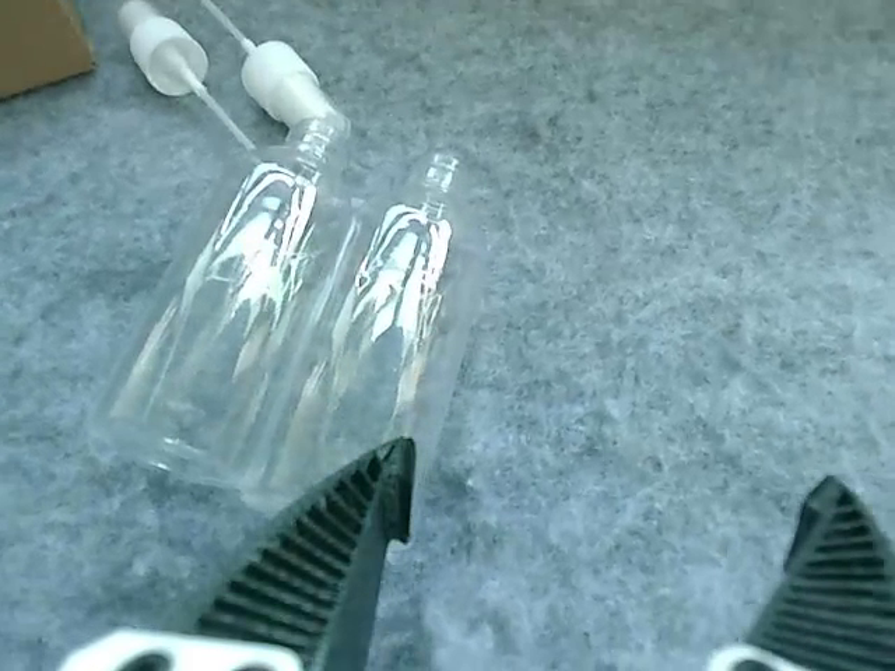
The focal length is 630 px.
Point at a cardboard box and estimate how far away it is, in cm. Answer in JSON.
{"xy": [45, 48], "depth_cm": 23.1}
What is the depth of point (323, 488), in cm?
10.8
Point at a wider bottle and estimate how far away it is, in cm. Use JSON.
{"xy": [200, 399], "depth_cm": 17.5}
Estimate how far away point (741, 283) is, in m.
0.198
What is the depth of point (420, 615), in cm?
15.3
